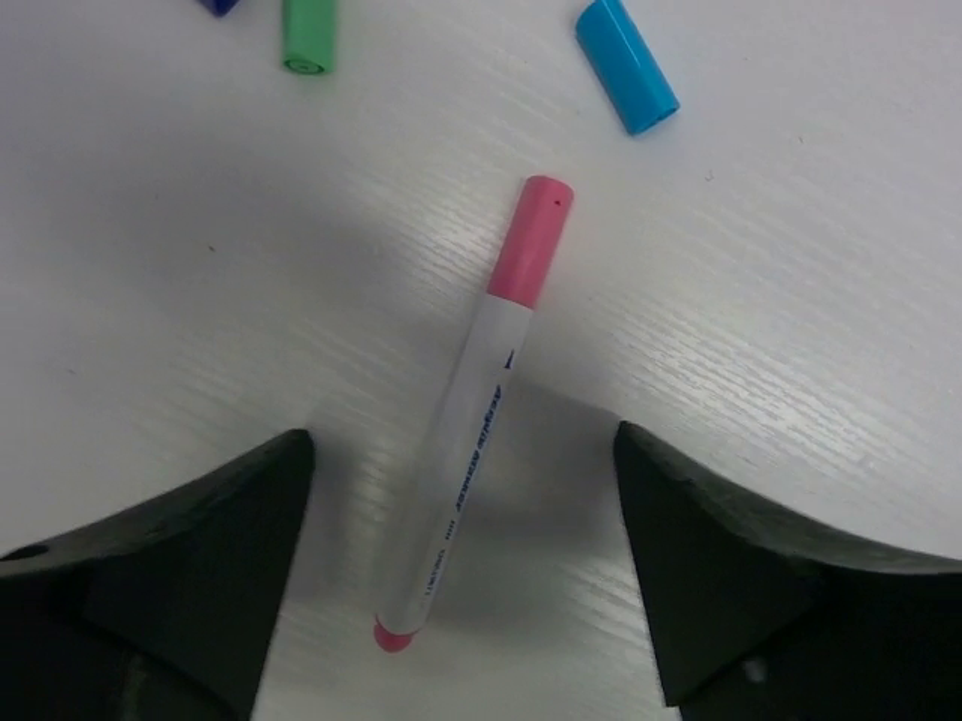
Operator: Measure longest side of the pink cap at (546, 199).
Robot: 1.2 inches
Operator: Judging by the image, how wide do you think the pink cap at (546, 199) is?
Robot: 0.5 inches
Operator: What does the pen at (459, 436) measure lengthwise?
Robot: 4.9 inches
Operator: How far from the camera would you say the pink cap at (546, 199) is?
Robot: 5.5 inches
Operator: How wide should I open the fingers to get around the pen at (459, 436)?
Robot: 0.5 inches
Operator: What distance separates the blue cap at (629, 74) from the pen at (459, 436)?
Robot: 3.7 inches
